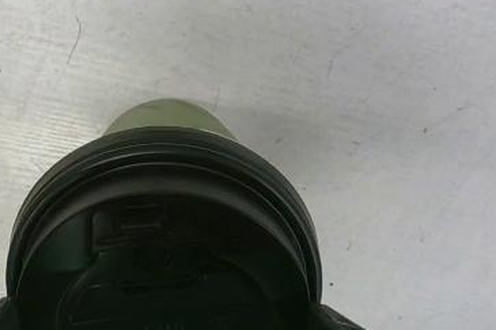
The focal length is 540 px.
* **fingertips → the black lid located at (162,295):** 15 mm.
